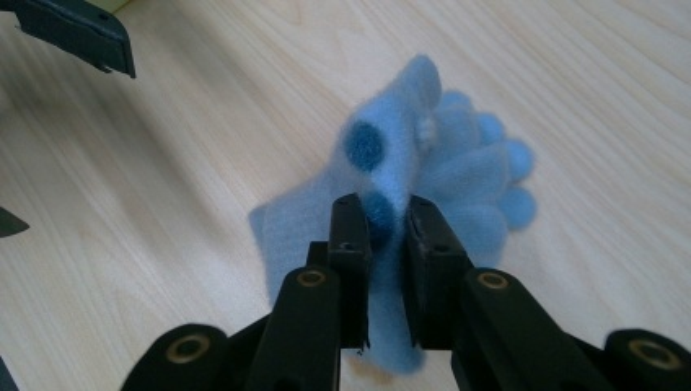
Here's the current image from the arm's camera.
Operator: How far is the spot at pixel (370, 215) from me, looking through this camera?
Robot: 8.4 cm.
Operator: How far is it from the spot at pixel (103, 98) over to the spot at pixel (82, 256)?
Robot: 9.3 cm.
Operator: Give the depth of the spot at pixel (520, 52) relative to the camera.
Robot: 18.5 cm.
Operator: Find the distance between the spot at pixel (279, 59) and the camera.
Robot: 20.1 cm.
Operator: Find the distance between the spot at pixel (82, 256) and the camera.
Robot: 19.1 cm.
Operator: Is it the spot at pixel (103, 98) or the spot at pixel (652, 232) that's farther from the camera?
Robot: The spot at pixel (103, 98).
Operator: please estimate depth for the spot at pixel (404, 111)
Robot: 8.8 cm.
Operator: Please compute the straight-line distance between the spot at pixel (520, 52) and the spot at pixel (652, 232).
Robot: 10.7 cm.
